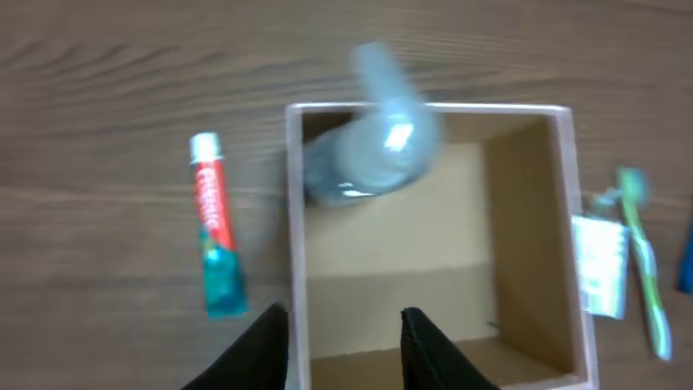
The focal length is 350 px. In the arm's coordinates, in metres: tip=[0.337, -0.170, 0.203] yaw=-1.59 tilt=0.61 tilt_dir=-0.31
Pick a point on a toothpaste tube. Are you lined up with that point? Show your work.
Toothpaste tube: at (224, 282)
Going straight down, the gripper lands at: (308, 277)
Offset right in the picture ≈ -0.060 m
Offset up in the picture ≈ -0.014 m
Picture right, in the arm's axes = (cos(yaw), sin(yaw)) = (cos(-1.59), sin(-1.59)) = (-0.019, -1.000)
Picture up, in the arm's axes = (-sin(yaw), cos(yaw)) = (1.000, -0.019)
Move = offset right · picture right + offset up · picture up = -0.060 · (-0.019, -1.000) + (-0.014) · (1.000, -0.019) = (-0.013, 0.060) m
Goal = tip + move = (0.337, -0.170) + (-0.013, 0.060) = (0.324, -0.110) m
Length of the move = √((-0.013)² + 0.060²) = 0.061 m
Lined up (within 0.02 m)? 0.061 ≥ 0.02, so no
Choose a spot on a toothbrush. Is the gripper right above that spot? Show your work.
Toothbrush: at (631, 178)
Going straight down, the gripper lands at: (308, 277)
Offset right in the picture ≈ 0.343 m
Offset up in the picture ≈ 0.087 m
Picture right, in the arm's axes = (cos(yaw), sin(yaw)) = (cos(-1.59), sin(-1.59)) = (-0.019, -1.000)
Picture up, in the arm's axes = (-sin(yaw), cos(yaw)) = (1.000, -0.019)
Move = offset right · picture right + offset up · picture up = 0.343 · (-0.019, -1.000) + 0.087 · (1.000, -0.019) = (0.080, -0.345) m
Goal = tip + move = (0.337, -0.170) + (0.080, -0.345) = (0.417, -0.515) m
Length of the move = √(0.080² + (-0.345)²) = 0.354 m
Lined up (within 0.02 m)? 0.354 ≥ 0.02, so no
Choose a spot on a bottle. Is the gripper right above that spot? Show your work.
Bottle: at (364, 158)
Going straight down, the gripper lands at: (308, 277)
Offset right in the picture ≈ 0.025 m
Offset up in the picture ≈ 0.063 m
Picture right, in the arm's axes = (cos(yaw), sin(yaw)) = (cos(-1.59), sin(-1.59)) = (-0.019, -1.000)
Picture up, in the arm's axes = (-sin(yaw), cos(yaw)) = (1.000, -0.019)
Move = offset right · picture right + offset up · picture up = 0.025 · (-0.019, -1.000) + 0.063 · (1.000, -0.019) = (0.063, -0.026) m
Goal = tip + move = (0.337, -0.170) + (0.063, -0.026) = (0.400, -0.196) m
Length of the move = √(0.063² + (-0.026)²) = 0.068 m
Lined up (within 0.02 m)? 0.068 ≥ 0.02, so no
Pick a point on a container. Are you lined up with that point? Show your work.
Container: at (453, 248)
Going straight down, the gripper lands at: (308, 277)
Offset right in the picture ≈ 0.140 m
Offset up in the picture ≈ 0.014 m
Picture right, in the arm's axes = (cos(yaw), sin(yaw)) = (cos(-1.59), sin(-1.59)) = (-0.019, -1.000)
Picture up, in the arm's axes = (-sin(yaw), cos(yaw)) = (1.000, -0.019)
Move = offset right · picture right + offset up · picture up = 0.140 · (-0.019, -1.000) + 0.014 · (1.000, -0.019) = (0.011, -0.140) m
Goal = tip + move = (0.337, -0.170) + (0.011, -0.140) = (0.348, -0.310) m
Length of the move = √(0.011² + (-0.140)²) = 0.140 m
Lined up (within 0.02 m)? 0.140 ≥ 0.02, so no
